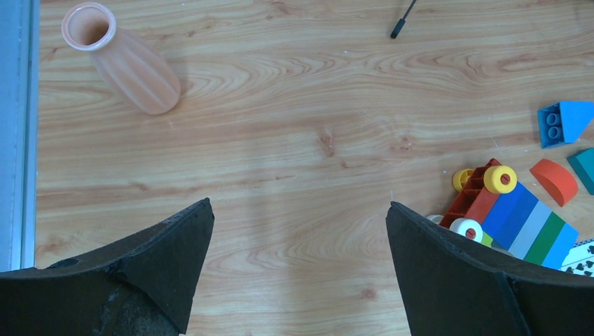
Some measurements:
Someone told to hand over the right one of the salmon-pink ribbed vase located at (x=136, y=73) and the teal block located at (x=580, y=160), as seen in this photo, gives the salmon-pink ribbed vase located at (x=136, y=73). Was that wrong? Yes
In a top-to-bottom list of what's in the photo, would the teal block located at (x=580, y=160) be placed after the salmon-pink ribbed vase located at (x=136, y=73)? Yes
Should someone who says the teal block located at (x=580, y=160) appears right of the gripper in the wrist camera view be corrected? No
